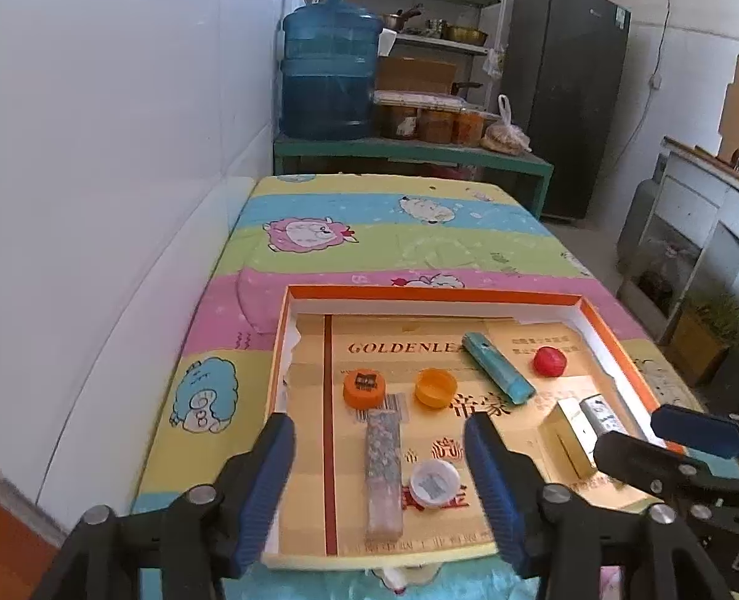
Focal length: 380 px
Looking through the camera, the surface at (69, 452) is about 13.4 cm away.
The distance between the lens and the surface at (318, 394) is 26.1 cm.
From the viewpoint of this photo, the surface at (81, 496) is 13.4 cm away.
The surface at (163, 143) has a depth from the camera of 25.9 cm.
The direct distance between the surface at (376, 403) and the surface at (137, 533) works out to 20.1 cm.
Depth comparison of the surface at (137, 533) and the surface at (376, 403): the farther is the surface at (376, 403).
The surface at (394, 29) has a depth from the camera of 161.5 cm.
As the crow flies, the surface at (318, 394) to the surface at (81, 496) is 17.5 cm.
